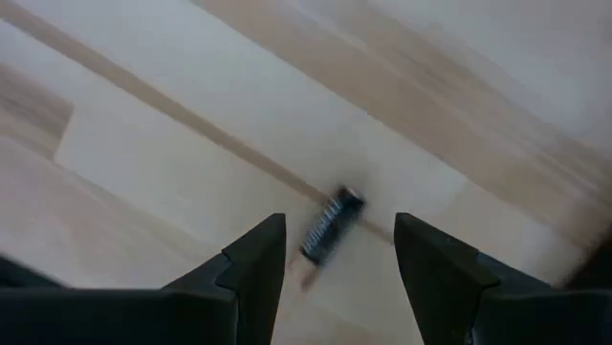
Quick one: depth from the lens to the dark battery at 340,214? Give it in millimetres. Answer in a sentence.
The depth of the dark battery at 340,214 is 130 millimetres.
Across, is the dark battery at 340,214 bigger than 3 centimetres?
no
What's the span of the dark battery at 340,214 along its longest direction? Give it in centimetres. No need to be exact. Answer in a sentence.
Judging from the image, the dark battery at 340,214 is about 3 centimetres long.
